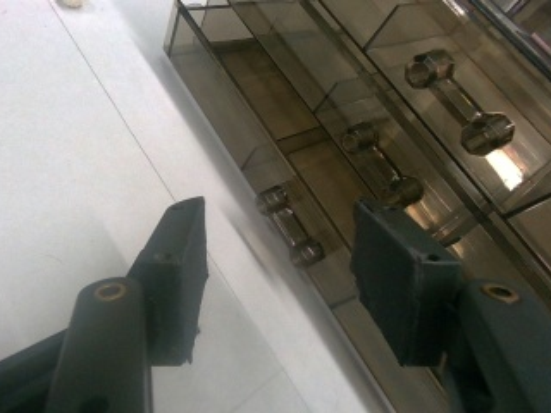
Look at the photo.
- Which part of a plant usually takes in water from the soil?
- The roots usually take in water from the soil.
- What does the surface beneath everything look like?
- It is a smooth, pale white surface with thin lines across it.
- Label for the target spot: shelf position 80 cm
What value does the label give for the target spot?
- The label gives 80 cm.
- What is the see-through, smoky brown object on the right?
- It is a small set of drawers made of tinted clear material.
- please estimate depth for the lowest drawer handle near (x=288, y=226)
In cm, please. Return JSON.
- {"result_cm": 14.1}
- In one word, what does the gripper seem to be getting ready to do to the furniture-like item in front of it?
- Opening
